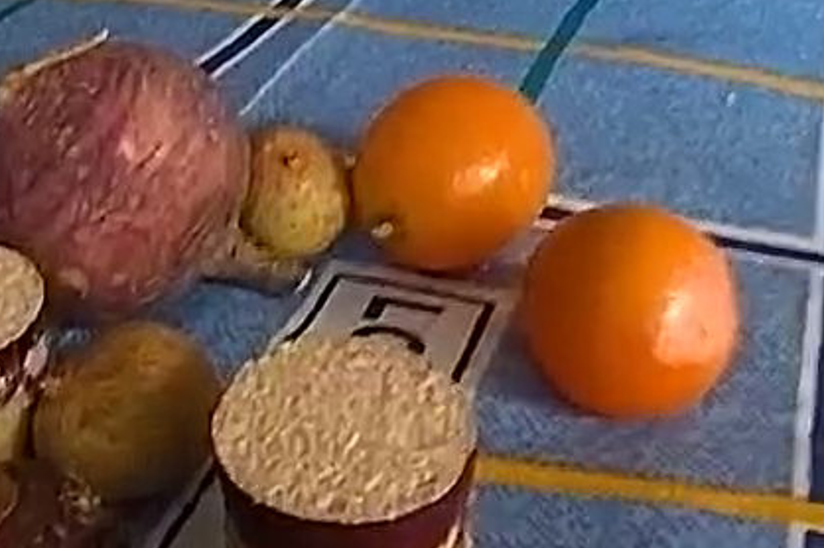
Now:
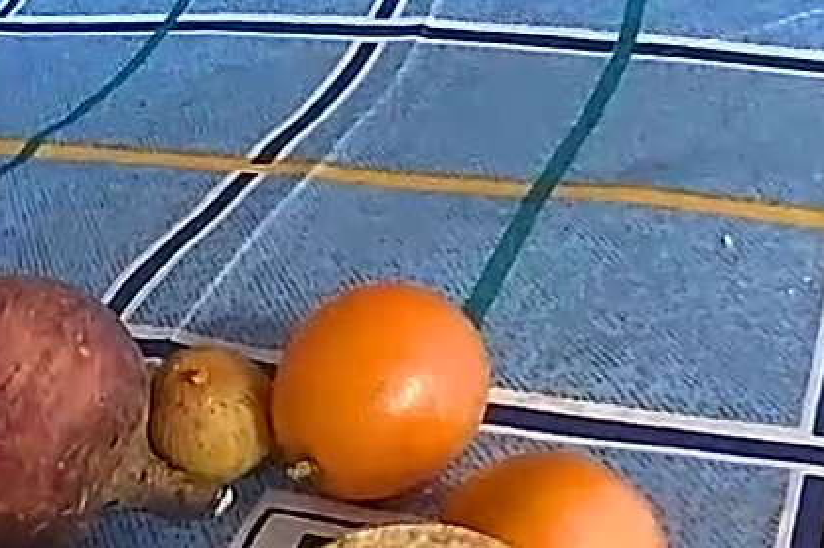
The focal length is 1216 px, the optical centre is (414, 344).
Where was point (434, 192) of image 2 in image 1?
[453, 41]
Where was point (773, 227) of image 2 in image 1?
[769, 91]
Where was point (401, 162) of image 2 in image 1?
[418, 17]
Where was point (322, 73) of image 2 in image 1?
out of view
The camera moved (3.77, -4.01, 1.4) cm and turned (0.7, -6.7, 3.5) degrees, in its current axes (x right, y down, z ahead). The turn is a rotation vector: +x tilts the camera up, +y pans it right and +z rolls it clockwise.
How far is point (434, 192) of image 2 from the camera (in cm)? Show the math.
Same point in image 1: (453, 41)
Lens distortion: small
Without the rotation = (453, 41) rotated by (-0.7, 6.7, -3.5) degrees = (578, 48)
Shift in x = 578 − 434 = 144 px
Pixels from centre = 578 − 414 = 164 px
Depth = (focal length × move right − pixels from centre × move ahead) / shift = (1216 × 3.77 − 164 × 1.4) / 144 = (4584.32 − 229.6) / 144 = 4354.72 / 144 = 30.2 cm
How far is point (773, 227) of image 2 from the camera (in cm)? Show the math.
Same point in image 1: (769, 91)
Lens distortion: too large to triangulate
Depth ≈ 27.0 cm
